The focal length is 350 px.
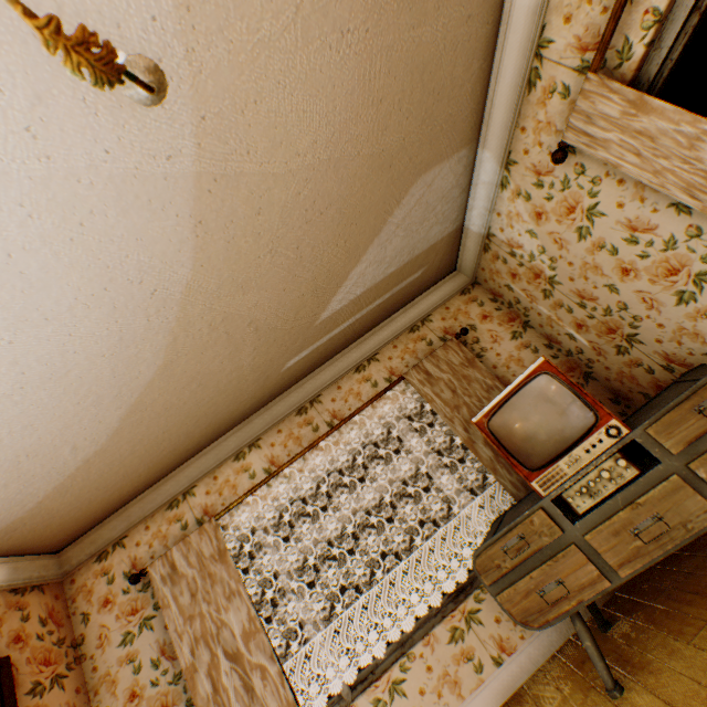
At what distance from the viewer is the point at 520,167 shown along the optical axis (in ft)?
9.41

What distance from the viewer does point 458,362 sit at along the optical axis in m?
3.83

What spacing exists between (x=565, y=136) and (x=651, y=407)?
1.87 meters

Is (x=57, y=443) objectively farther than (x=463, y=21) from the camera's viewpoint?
Yes

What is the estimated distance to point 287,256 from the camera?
8.43ft

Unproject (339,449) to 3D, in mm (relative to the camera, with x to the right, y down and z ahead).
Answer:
(-146, 1014, 3750)

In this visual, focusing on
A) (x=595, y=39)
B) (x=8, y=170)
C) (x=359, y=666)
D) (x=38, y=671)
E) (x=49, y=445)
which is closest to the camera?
(x=8, y=170)

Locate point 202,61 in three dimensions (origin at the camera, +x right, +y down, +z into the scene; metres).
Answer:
(-0.64, -1.24, 1.50)

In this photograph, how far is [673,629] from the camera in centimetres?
211

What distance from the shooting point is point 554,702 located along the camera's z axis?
7.55 feet

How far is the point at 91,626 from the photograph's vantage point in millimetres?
3305

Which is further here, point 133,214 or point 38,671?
point 38,671

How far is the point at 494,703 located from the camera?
2.69 meters

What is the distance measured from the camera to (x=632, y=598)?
8.66ft

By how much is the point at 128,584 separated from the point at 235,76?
426 cm

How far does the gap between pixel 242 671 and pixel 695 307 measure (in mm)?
4404

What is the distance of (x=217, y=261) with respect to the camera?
7.35 ft

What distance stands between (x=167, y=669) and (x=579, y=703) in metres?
3.19

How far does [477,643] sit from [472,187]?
3.91 meters

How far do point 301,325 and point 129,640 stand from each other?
326cm

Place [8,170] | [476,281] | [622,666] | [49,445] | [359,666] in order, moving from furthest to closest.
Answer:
[359,666] → [476,281] → [49,445] → [622,666] → [8,170]

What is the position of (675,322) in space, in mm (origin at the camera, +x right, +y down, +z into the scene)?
(2338, -229, 2566)

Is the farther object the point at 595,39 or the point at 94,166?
the point at 595,39
